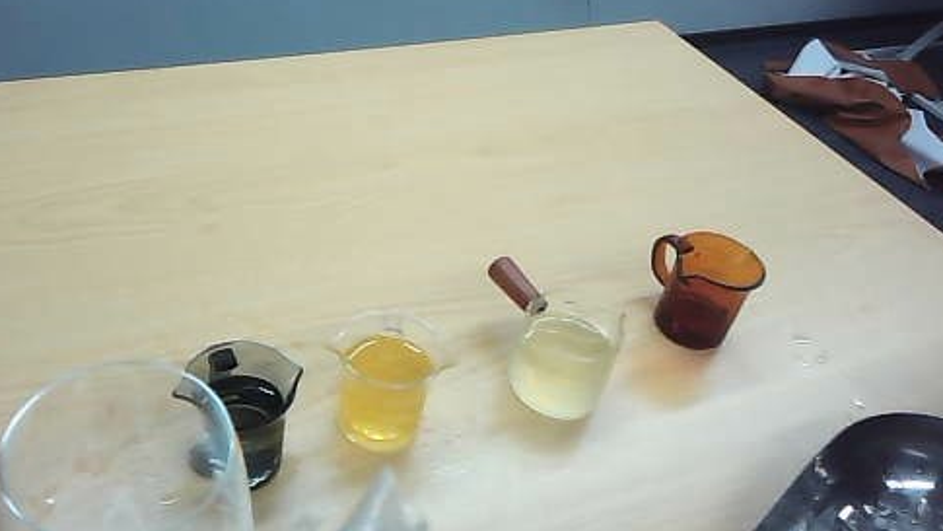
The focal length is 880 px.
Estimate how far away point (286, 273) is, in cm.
61.2
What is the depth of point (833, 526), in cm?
48.0
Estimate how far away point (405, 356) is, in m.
0.50
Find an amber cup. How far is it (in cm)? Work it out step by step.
Pixel: (708, 277)
Opposite edges: (708, 232), (708, 347)
Apparent size = 347 - 232 = 115 px
Physical size ≈ 7.9 cm
Distance from the camera = focal length × physical size / apparent size = 880 × 7.9 / 115 = 60.5 cm
